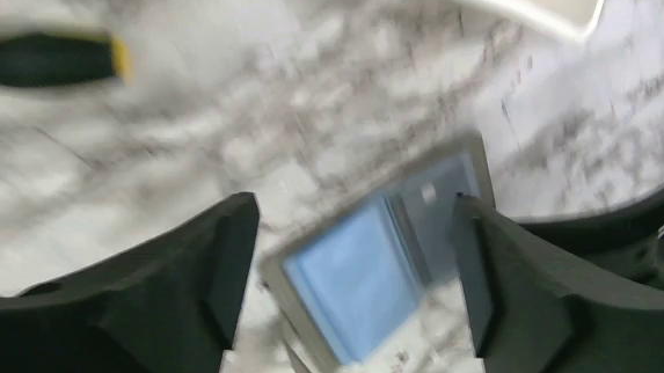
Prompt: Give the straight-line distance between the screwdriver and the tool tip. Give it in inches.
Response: 4.6

